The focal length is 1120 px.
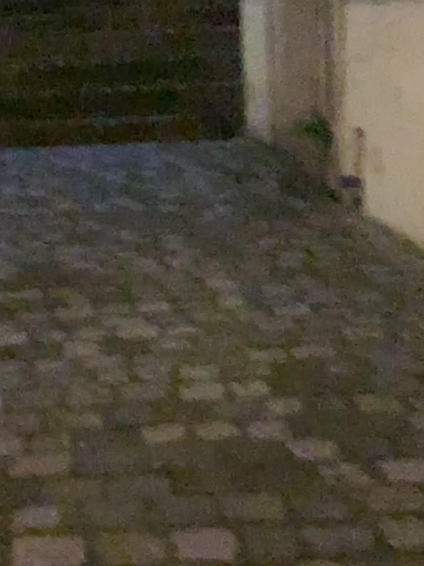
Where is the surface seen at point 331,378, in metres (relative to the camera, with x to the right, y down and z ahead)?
(0.23, 0.18, 2.12)

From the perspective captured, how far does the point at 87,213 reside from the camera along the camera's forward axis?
3.98 meters

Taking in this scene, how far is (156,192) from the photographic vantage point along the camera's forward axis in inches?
173

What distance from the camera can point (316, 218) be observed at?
3.85 metres

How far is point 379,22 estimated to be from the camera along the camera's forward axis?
11.4 ft

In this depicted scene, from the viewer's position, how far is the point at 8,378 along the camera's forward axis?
85.5 inches

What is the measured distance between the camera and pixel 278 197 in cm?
427

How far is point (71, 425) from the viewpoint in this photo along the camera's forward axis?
1.89m

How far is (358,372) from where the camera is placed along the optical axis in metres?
2.15

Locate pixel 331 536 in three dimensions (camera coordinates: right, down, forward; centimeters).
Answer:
(16, 33, 145)

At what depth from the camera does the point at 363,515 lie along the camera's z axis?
1518 mm
